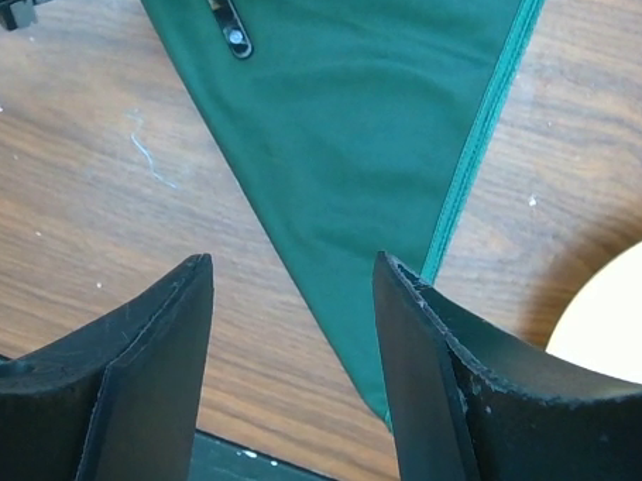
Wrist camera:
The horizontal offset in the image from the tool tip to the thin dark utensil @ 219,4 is 4.1 centimeters left.
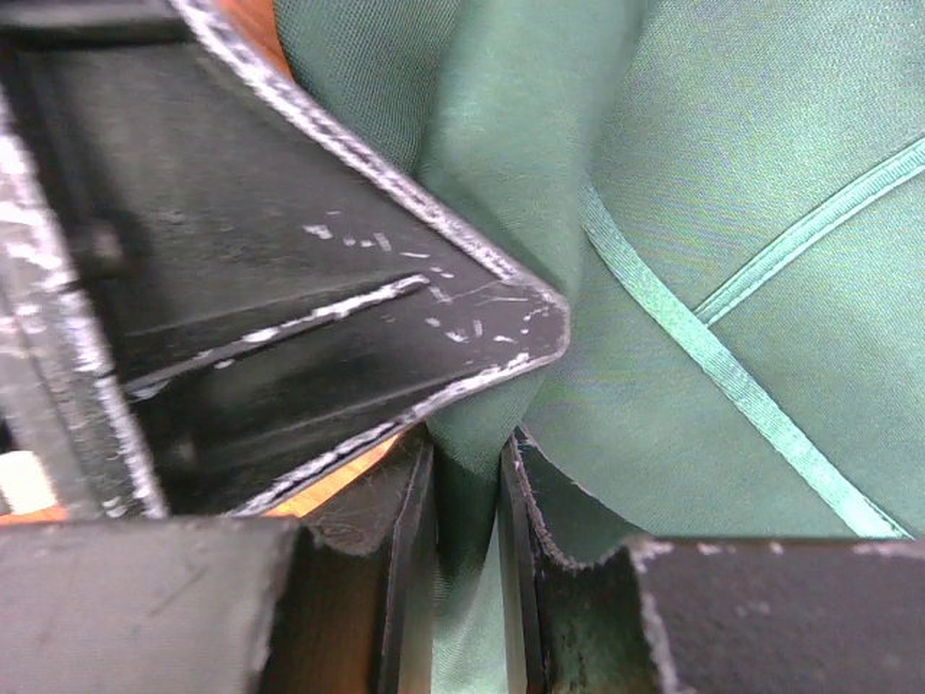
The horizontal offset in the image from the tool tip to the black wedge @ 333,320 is 2.0 centimeters left.
